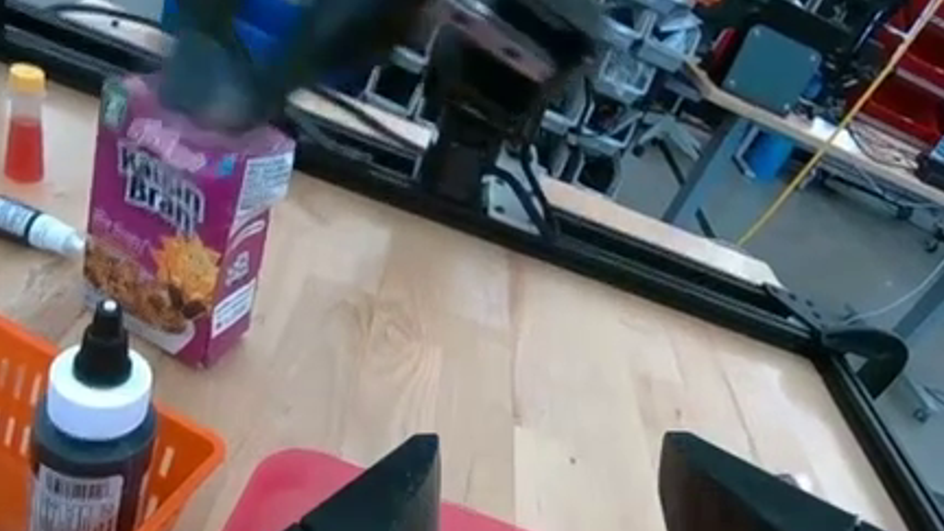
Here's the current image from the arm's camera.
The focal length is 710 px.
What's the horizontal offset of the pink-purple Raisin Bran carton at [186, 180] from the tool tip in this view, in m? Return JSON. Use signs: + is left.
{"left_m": 0.133}
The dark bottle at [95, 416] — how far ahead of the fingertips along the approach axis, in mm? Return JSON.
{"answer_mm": 83}
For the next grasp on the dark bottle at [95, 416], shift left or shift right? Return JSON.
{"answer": "left"}
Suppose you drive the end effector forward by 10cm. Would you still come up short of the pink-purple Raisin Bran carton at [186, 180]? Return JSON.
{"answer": true}
